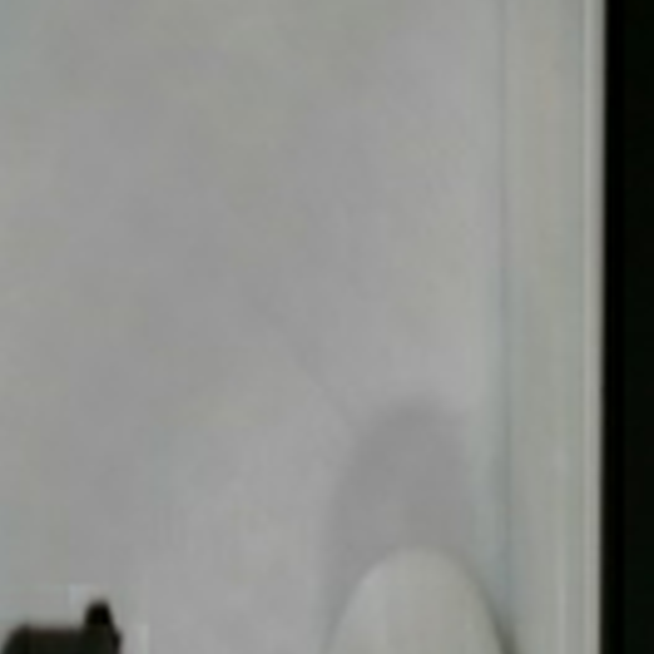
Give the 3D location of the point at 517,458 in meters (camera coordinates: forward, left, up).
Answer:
(0.138, -0.034, -0.013)

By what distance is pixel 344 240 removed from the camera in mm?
130

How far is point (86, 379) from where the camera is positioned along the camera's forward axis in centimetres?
13.1

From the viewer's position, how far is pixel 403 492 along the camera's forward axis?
14.0cm

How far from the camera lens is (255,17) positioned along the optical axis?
121mm

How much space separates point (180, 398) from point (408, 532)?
4.2 centimetres

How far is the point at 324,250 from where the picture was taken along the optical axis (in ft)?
0.426

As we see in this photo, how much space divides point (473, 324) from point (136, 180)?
5.7 cm

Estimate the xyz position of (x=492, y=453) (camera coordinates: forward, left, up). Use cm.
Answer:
(13.9, -3.0, -1.3)

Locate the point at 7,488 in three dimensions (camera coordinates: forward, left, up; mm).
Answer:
(133, 51, -14)

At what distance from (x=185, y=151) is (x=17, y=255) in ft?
0.089

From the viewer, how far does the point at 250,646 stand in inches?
5.60

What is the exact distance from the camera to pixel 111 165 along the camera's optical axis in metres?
0.124

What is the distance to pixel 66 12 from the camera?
4.71 inches

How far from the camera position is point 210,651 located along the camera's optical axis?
0.142 meters

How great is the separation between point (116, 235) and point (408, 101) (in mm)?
48

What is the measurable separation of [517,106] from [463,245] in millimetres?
16
